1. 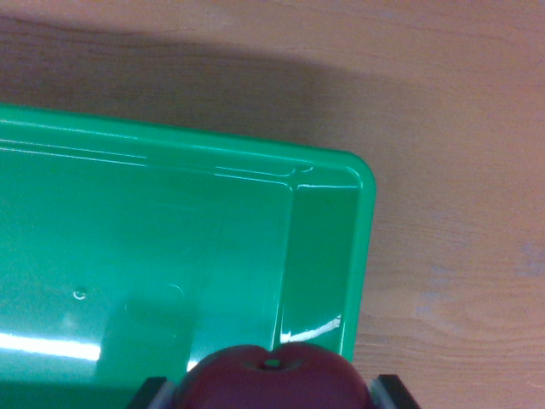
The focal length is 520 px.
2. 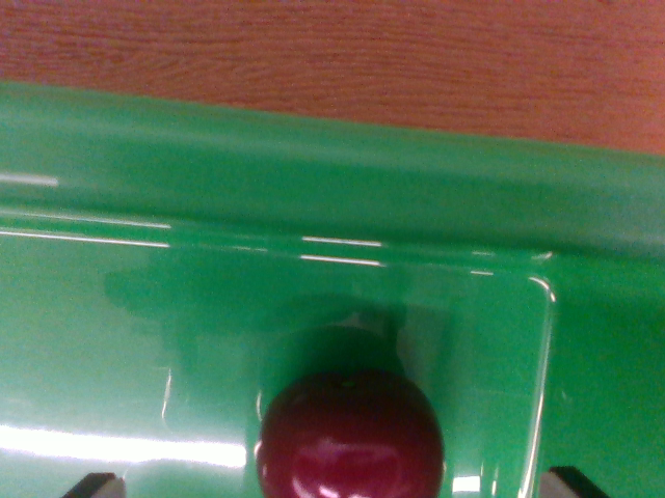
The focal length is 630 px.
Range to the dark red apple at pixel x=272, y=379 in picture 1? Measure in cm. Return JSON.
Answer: {"result_cm": 12.3}
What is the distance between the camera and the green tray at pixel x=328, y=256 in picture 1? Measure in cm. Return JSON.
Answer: {"result_cm": 38.0}
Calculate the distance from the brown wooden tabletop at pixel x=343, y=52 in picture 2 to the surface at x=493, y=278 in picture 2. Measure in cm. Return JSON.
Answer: {"result_cm": 8.5}
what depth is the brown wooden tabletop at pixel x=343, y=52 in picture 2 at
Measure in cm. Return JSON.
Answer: {"result_cm": 19.2}
